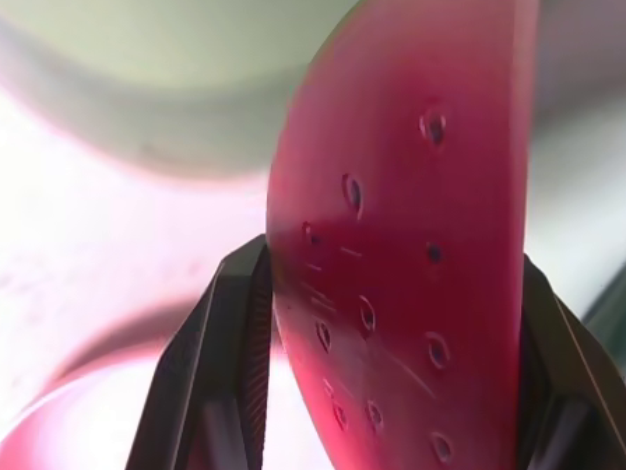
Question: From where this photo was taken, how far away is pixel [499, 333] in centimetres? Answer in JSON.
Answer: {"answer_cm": 8.4}

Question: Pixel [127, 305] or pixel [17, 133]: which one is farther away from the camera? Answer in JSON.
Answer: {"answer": "pixel [127, 305]"}

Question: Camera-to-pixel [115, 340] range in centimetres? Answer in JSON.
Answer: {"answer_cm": 23.5}

